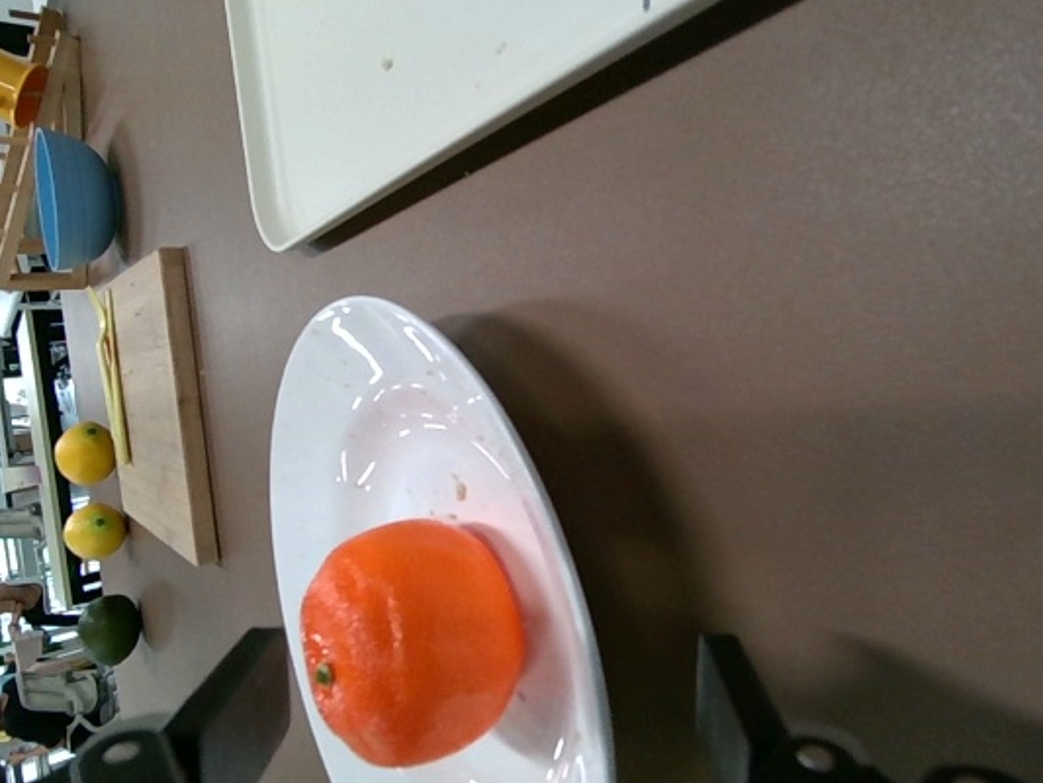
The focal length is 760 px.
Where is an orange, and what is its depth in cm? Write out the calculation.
Position in the image: (411, 625)
Edges: (373, 528), (448, 753)
Size in pixels = sqrt((448 - 373)^2 + (753 - 528)^2) = 237 px
Physical size: about 6.9 cm
Distance from the camera = focal length * physical size / size in pixels = 760 * 6.9 / 237 = 22.1 cm
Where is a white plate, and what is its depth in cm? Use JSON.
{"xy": [390, 425], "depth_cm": 28.3}
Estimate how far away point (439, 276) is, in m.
0.272
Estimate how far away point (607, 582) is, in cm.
21.6
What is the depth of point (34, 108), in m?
0.822
